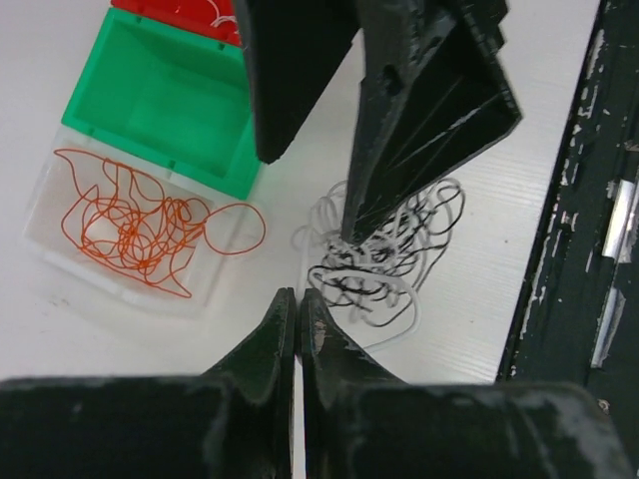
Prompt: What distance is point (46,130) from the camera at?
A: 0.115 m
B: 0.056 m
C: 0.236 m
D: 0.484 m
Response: D

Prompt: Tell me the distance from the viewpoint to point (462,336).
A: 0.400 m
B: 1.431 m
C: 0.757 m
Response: A

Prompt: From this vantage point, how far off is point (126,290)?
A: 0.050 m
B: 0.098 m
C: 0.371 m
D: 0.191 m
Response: C

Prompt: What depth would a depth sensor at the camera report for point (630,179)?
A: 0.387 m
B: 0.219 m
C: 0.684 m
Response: A

